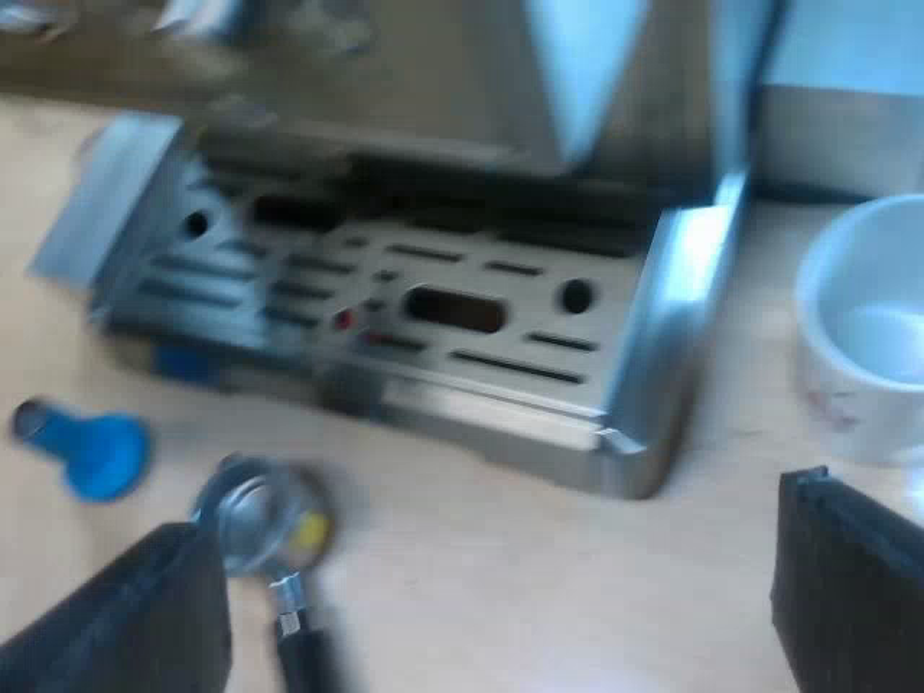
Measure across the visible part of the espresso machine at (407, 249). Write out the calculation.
Physical size ≈ 38.9 cm
Opposite edges: (41, 249), (732, 249)
Size in the image = 732 - 41 = 691 px
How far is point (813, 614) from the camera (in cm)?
9.6
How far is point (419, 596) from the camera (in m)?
0.426
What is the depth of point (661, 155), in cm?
39.1
